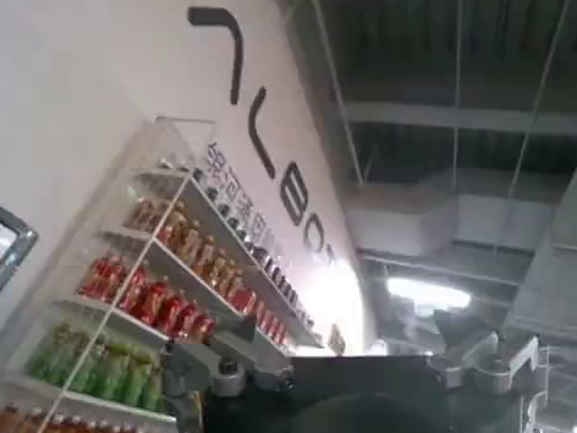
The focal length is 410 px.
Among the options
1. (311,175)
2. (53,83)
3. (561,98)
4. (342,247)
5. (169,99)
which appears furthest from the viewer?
(342,247)

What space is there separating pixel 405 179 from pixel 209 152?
309.6 centimetres

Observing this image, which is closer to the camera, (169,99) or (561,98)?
(169,99)

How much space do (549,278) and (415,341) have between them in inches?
135.32

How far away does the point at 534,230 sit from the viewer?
437.3 cm

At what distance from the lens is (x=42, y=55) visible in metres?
1.60

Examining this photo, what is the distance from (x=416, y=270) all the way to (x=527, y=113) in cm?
380.2

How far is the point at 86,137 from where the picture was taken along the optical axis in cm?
181.1

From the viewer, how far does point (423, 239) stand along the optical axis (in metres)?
4.95

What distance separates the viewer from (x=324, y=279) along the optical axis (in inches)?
195.08

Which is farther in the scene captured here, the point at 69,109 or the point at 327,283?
the point at 327,283

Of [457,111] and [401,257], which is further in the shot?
[401,257]

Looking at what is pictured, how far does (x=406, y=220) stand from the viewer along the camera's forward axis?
4766mm

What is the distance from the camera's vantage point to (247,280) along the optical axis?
112.99 inches

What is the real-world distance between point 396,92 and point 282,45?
1.27 m

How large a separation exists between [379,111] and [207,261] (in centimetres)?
261.4

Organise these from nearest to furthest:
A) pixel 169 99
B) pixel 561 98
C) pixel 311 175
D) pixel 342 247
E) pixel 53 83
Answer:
1. pixel 53 83
2. pixel 169 99
3. pixel 561 98
4. pixel 311 175
5. pixel 342 247

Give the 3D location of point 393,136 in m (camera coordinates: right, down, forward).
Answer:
(1.301, -0.990, 4.929)

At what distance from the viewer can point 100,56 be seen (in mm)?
1829

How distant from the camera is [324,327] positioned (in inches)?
203.51

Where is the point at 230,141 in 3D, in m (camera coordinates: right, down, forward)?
(-0.385, -0.508, 2.810)

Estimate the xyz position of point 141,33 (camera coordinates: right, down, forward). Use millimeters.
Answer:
(-695, -869, 2014)

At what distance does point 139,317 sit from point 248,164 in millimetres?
1491
